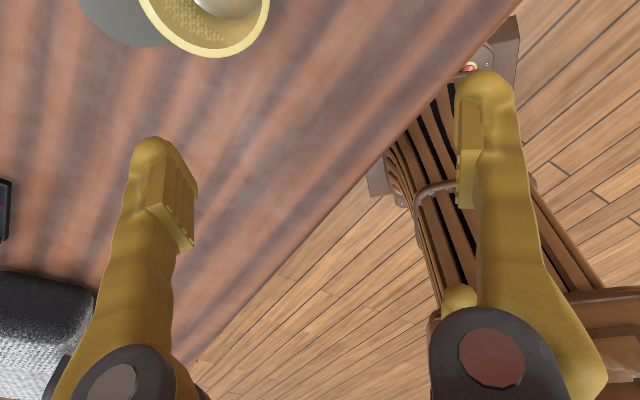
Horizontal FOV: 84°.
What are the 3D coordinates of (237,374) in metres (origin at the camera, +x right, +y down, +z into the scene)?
(-0.626, 1.325, 2.696)

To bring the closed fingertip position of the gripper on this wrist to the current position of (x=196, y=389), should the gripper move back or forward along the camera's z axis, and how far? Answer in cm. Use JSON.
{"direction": "back", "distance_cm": 5.7}

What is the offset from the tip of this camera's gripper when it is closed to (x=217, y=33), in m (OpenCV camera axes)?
(-0.078, -0.107, 0.144)

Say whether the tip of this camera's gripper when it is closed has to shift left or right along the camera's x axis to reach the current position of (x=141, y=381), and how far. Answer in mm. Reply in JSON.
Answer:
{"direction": "left", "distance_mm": 29}

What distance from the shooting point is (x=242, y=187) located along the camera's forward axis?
0.437 metres

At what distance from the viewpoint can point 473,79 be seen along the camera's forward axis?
0.109m

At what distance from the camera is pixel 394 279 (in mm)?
1877

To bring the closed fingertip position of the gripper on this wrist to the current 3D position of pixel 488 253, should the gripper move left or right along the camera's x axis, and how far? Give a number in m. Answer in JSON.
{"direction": "right", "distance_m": 0.036}

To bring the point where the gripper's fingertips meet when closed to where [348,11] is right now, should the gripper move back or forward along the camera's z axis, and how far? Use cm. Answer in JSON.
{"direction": "forward", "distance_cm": 17.1}

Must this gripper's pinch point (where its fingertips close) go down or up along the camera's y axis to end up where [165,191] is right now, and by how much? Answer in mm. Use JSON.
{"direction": "down", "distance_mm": 21}

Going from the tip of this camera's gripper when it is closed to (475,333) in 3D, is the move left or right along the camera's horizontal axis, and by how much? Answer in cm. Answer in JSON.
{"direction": "right", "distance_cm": 2.7}

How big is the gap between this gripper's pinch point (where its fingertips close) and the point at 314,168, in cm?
28.4

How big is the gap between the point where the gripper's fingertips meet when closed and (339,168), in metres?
0.285

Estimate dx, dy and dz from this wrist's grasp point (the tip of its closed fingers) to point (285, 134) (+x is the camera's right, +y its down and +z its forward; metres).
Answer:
(-0.035, -0.048, 0.253)

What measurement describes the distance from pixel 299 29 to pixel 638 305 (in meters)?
0.570

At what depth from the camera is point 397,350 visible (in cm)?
242.2

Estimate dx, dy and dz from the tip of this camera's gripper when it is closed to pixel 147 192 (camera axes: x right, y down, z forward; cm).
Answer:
(-5.1, 2.1, -2.3)

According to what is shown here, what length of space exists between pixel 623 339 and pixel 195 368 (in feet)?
9.028

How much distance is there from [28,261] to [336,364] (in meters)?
2.381

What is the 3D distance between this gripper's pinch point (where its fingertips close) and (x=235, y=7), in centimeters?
22.8
